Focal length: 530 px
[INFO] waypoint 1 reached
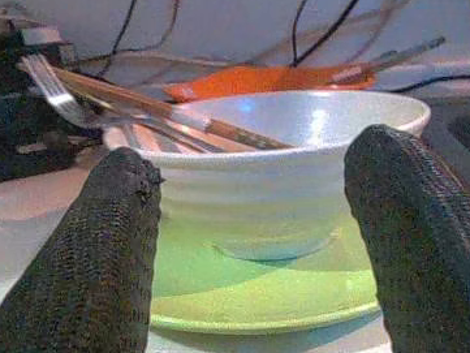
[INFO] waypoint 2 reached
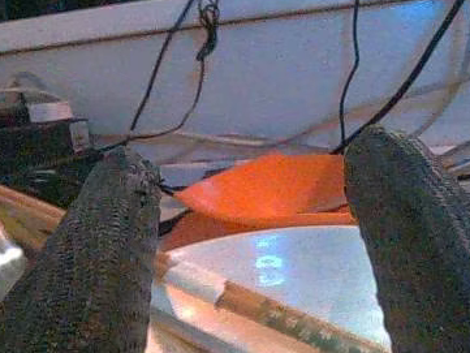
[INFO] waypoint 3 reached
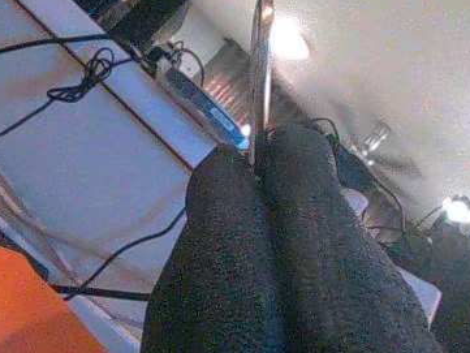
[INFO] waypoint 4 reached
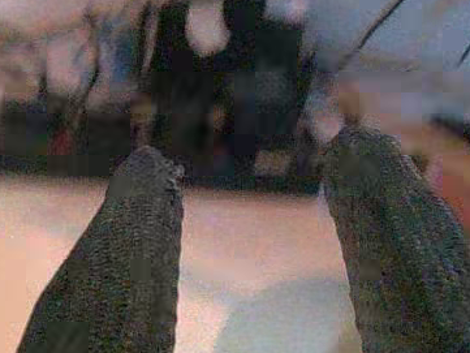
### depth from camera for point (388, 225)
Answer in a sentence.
I'd estimate 7.3 cm.

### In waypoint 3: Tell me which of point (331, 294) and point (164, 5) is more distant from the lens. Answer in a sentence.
Point (164, 5) is the more distant one.

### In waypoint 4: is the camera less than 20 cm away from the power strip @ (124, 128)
no

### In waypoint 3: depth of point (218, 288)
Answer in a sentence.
I'd say 6.4 cm.

